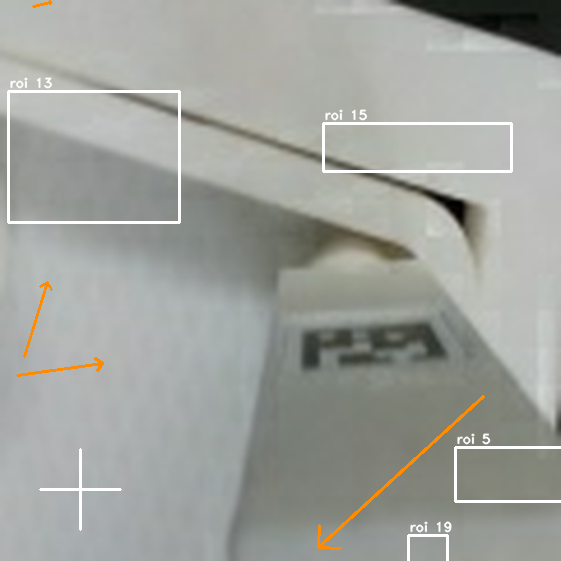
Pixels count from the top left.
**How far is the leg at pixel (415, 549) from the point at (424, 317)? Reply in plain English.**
I'd say 4.6 centimetres.

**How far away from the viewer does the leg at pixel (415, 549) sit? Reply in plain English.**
Maybe 6.4 centimetres.

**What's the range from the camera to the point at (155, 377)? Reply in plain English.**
It's 18.9 centimetres away.

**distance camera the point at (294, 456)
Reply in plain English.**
7.5 centimetres or so.

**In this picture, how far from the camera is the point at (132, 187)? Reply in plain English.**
That's 18.7 centimetres.

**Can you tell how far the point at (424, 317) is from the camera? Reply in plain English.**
It's about 10.8 centimetres away.

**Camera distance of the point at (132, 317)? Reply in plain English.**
The point at (132, 317) sits about 18.9 centimetres away.

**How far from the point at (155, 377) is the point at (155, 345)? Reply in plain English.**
Roughly 0.5 centimetres in a straight line.

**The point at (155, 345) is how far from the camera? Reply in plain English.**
The camera is 18.9 centimetres from the point at (155, 345).

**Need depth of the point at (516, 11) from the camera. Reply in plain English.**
Roughly 18.1 centimetres.

